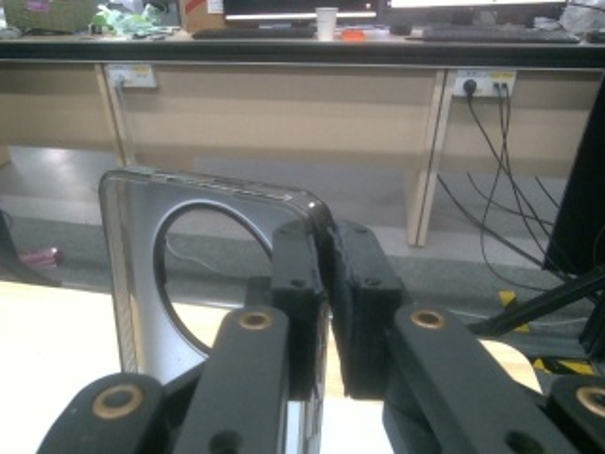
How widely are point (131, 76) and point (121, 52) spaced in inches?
20.87

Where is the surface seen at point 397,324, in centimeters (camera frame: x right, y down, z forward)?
(1.6, 1.6, 7.0)

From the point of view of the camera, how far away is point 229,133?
5.029 ft

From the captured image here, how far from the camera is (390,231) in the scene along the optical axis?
1766 millimetres

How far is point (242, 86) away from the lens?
1429 mm

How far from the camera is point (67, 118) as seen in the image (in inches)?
62.07

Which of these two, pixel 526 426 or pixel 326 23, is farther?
pixel 326 23

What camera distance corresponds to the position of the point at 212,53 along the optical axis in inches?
37.25

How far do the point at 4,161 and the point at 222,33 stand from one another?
5.601 ft

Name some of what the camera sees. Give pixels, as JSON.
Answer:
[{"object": "plate", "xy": [195, 275]}]

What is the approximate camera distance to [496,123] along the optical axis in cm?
136.4

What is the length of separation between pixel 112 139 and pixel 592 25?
1721 millimetres

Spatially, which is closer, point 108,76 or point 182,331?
point 182,331

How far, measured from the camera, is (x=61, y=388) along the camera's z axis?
0.984 ft

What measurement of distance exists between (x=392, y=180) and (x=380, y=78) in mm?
906

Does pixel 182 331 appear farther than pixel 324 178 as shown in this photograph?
No

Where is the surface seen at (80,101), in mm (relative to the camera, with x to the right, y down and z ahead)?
(-850, -482, 1527)

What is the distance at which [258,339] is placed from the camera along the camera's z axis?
0.065 m
